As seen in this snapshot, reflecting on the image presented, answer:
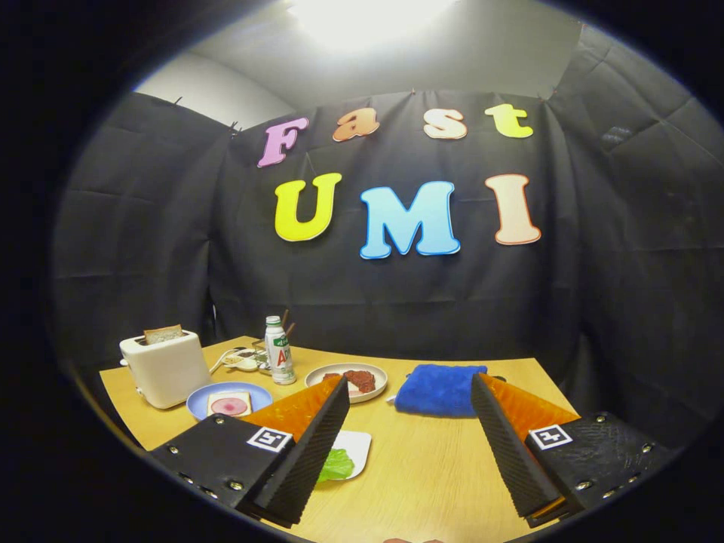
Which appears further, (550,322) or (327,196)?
(327,196)

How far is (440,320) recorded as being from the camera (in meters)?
0.656

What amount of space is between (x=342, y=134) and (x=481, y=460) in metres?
1.075

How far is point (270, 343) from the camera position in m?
0.486

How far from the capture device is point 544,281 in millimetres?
548

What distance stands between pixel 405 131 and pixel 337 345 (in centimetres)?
83.9

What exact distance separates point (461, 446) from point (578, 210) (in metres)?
0.709

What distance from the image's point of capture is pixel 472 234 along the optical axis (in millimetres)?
625

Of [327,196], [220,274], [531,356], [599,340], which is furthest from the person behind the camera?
[220,274]

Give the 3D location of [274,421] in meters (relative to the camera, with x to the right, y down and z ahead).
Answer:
(-0.043, 0.072, 0.083)

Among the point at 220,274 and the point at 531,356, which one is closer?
the point at 531,356

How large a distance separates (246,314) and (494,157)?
1090mm

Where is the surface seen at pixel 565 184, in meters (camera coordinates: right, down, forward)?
(0.551, -0.301, 0.480)

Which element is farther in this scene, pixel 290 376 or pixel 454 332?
pixel 454 332

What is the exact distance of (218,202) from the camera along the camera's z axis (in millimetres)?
1016

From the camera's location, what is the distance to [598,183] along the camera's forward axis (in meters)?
0.397

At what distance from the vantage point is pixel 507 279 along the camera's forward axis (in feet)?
1.916

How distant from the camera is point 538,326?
1.825 feet

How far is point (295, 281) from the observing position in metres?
0.830

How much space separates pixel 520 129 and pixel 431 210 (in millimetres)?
439

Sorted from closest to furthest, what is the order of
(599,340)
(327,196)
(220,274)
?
(599,340), (327,196), (220,274)

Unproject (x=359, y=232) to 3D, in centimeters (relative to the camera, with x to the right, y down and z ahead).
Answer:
(-1.1, -13.6, 74.9)

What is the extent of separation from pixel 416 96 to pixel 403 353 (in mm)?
1010
